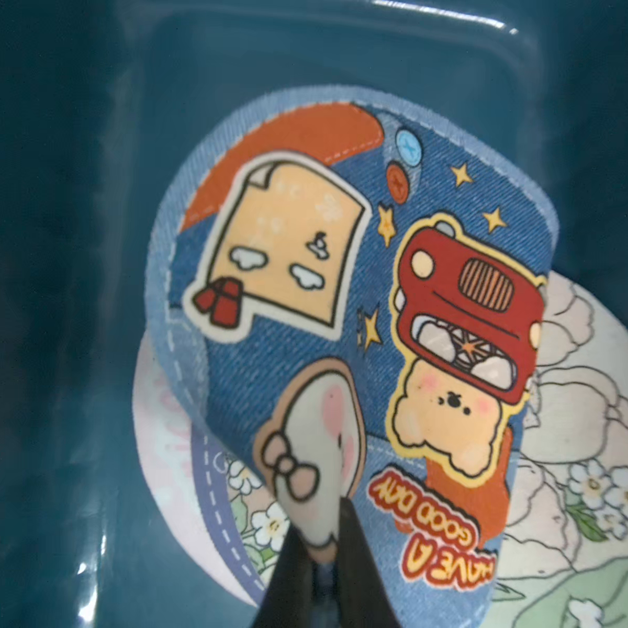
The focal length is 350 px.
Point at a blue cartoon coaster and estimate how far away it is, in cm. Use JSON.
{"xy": [352, 247], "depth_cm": 10.1}
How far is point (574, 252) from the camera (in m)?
0.163
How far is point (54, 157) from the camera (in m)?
0.136
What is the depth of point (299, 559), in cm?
7.1
